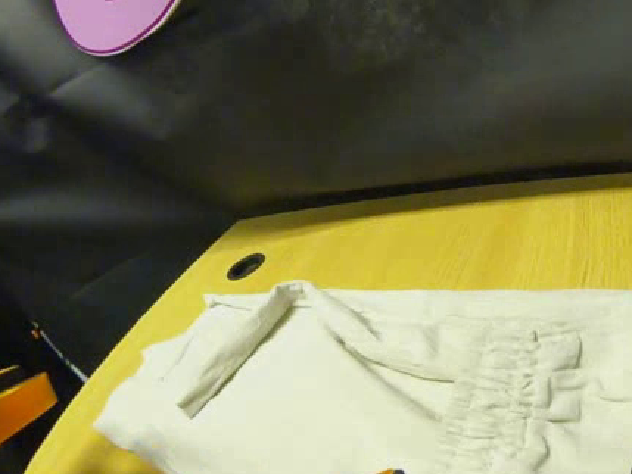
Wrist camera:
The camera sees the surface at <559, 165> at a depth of 426 millimeters.
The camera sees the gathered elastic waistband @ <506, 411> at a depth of 195 millimeters.
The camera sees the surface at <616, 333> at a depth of 213 millimeters.
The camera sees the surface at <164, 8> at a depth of 456 millimeters.
